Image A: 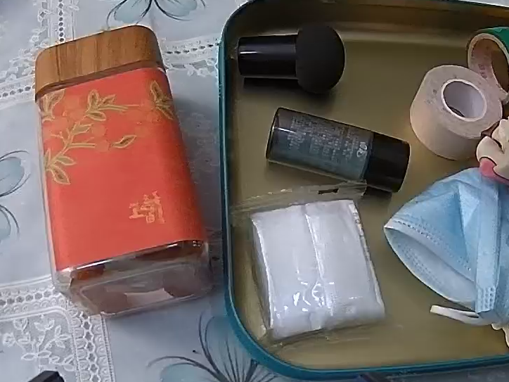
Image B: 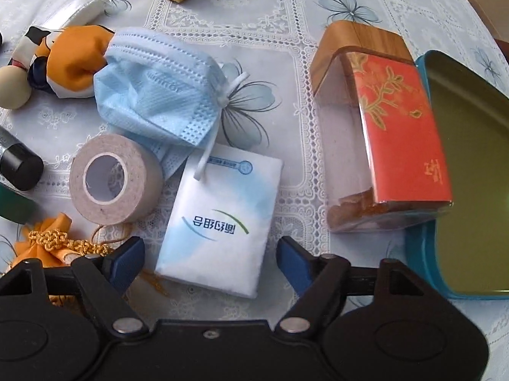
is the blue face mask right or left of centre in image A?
Right

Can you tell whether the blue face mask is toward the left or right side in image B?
Left

